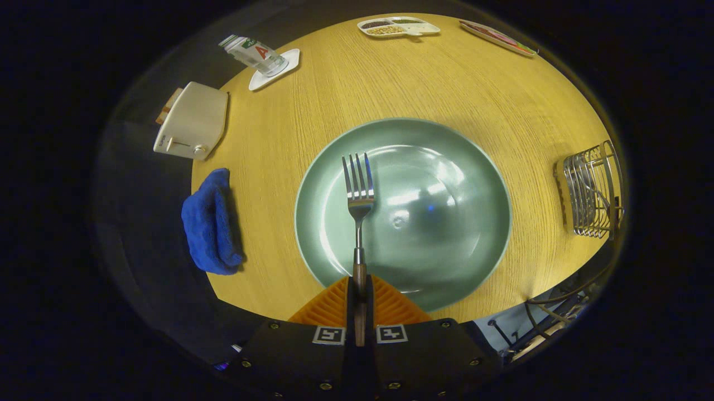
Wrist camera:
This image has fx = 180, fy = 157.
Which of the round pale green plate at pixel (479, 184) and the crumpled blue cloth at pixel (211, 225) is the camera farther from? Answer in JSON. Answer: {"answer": "crumpled blue cloth"}
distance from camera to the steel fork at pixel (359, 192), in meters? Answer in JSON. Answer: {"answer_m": 0.163}
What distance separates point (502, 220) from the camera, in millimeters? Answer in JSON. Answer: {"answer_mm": 118}
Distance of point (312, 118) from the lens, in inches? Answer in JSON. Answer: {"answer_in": 8.2}
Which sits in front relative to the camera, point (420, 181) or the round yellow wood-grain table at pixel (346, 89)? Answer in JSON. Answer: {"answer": "point (420, 181)"}
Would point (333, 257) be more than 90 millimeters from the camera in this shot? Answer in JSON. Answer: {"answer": true}
